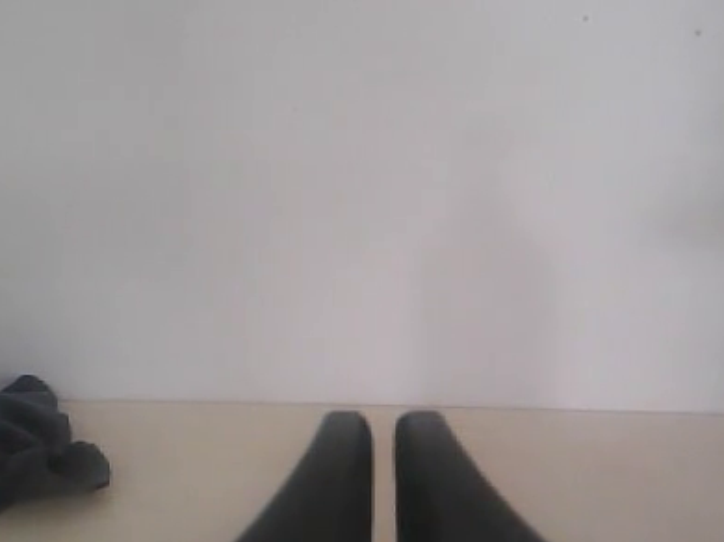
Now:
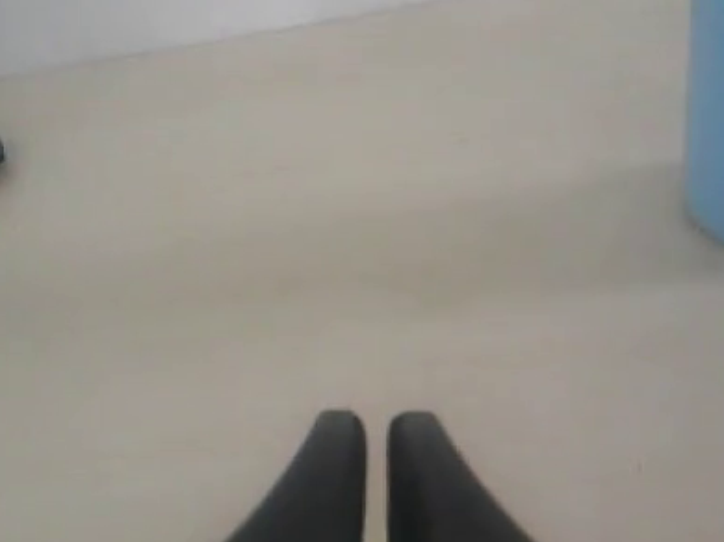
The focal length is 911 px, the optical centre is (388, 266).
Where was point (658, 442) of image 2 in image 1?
out of view
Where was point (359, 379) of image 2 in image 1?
out of view
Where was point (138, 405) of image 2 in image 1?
out of view
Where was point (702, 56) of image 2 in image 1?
out of view
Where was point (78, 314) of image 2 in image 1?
out of view
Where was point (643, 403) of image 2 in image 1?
out of view
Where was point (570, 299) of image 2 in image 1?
out of view
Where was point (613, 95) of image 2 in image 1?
out of view
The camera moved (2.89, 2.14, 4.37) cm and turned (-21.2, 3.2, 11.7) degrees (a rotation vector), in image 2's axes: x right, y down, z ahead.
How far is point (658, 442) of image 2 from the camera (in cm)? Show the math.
Same point in image 1: out of view, so can't triangulate
Depth ≈ 31.4 cm
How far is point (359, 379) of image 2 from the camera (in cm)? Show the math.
Same point in image 1: out of view, so can't triangulate
Depth ≈ 36.7 cm
